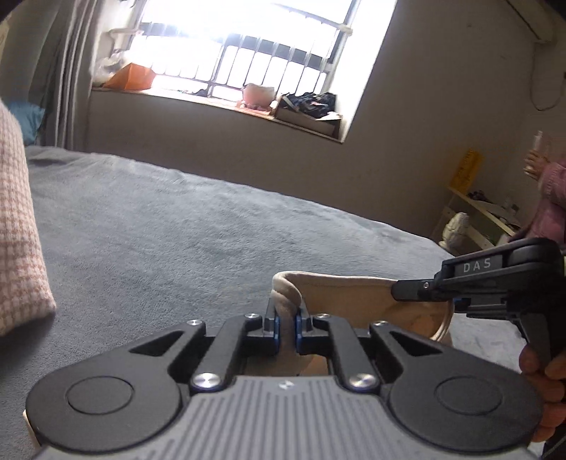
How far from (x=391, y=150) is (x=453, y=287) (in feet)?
4.449

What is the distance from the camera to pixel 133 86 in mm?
1067

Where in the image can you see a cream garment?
[339, 294]

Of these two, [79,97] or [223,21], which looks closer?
[79,97]

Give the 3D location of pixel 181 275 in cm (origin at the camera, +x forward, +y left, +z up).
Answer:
(31.7, 13.1, -4.1)

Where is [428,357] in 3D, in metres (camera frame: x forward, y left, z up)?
(0.065, -0.042, -0.034)

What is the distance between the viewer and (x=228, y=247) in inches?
15.90

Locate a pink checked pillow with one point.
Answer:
(18, 230)

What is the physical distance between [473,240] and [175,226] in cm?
142.5

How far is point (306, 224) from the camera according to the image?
563 mm

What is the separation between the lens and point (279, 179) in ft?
4.387

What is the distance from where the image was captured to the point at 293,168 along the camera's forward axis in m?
1.318

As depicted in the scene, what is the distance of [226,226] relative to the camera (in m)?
0.454

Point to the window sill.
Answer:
(248, 113)

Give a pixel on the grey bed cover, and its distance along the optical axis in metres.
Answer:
(176, 230), 0.398 metres

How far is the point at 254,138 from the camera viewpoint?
4.037ft

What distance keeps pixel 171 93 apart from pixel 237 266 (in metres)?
1.348

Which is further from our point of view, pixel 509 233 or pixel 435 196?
pixel 435 196

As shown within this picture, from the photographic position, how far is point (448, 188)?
139.4 centimetres

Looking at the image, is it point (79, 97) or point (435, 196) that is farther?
point (435, 196)

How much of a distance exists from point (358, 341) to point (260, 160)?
1.289 meters
